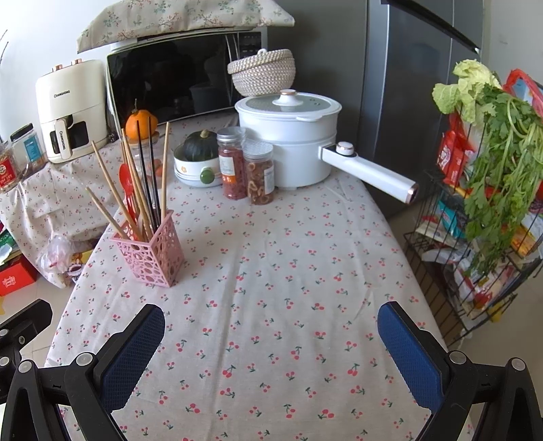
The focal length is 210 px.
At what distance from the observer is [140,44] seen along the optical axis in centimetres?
45.0

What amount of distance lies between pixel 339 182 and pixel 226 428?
54.9cm

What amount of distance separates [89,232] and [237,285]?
60.4 cm

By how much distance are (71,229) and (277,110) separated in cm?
70.0

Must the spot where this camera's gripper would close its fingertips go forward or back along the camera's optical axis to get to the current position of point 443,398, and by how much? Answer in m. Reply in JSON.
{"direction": "back", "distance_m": 0.082}

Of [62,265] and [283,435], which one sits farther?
[62,265]

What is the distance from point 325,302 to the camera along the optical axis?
0.35 metres

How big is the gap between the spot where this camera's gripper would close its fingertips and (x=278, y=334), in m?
0.21

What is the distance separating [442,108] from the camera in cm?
31.8

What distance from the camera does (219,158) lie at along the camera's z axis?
0.49 meters

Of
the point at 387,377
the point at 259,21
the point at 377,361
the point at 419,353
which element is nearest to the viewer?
the point at 419,353

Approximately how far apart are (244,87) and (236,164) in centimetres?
22.7

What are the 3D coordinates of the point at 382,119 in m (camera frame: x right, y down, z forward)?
(0.301, -0.300, 0.600)

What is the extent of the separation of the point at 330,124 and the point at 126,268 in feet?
1.60

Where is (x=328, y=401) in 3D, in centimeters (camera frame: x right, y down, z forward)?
(6.3, 19.7, 23.2)

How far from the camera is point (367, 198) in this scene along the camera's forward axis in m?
0.54

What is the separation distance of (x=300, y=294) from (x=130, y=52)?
691 mm

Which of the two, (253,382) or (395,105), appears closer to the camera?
(253,382)

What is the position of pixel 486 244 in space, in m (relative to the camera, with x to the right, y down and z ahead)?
(0.324, 0.025, 0.279)

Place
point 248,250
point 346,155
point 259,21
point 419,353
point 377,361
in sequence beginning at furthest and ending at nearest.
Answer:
point 259,21 → point 346,155 → point 248,250 → point 377,361 → point 419,353

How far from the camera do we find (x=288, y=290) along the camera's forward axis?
1.201ft

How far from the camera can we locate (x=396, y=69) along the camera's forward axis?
20.39 inches

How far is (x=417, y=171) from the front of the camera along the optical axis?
88.0 cm

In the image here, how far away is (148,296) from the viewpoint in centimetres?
35.1

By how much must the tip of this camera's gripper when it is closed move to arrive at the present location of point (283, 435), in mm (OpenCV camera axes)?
(10, 186, 73)

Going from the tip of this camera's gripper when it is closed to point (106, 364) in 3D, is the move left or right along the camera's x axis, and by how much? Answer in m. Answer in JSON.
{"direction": "left", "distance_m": 0.056}

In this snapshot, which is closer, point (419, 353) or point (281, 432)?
point (419, 353)
